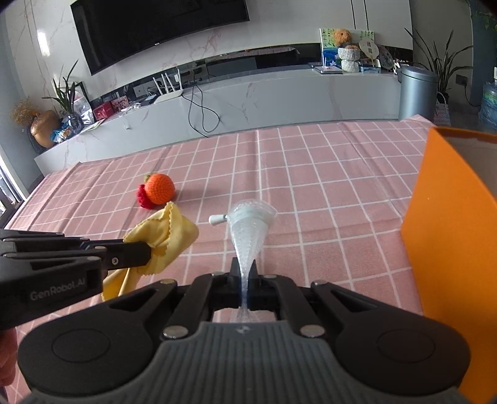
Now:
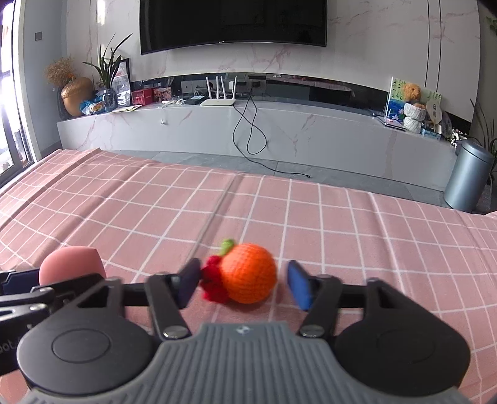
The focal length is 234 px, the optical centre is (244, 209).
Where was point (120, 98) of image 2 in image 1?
[84, 119]
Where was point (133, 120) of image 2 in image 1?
[101, 133]
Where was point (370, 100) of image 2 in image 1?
[305, 54]
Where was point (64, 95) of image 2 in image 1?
[34, 132]
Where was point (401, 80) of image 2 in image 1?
[329, 29]
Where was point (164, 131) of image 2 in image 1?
[130, 135]
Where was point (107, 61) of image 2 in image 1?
[63, 90]
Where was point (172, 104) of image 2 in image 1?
[131, 110]
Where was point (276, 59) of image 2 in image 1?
[210, 44]
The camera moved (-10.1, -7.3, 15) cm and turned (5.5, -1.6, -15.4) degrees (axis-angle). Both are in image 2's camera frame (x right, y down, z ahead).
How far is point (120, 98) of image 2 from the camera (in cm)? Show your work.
Match in image 1: (84, 119)
Lens distortion: too large to triangulate
Depth by eye ≈ 152.9 cm
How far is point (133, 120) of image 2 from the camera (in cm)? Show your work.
Match in image 1: (101, 133)
Lens distortion: too large to triangulate
Depth by eye ≈ 138.3 cm
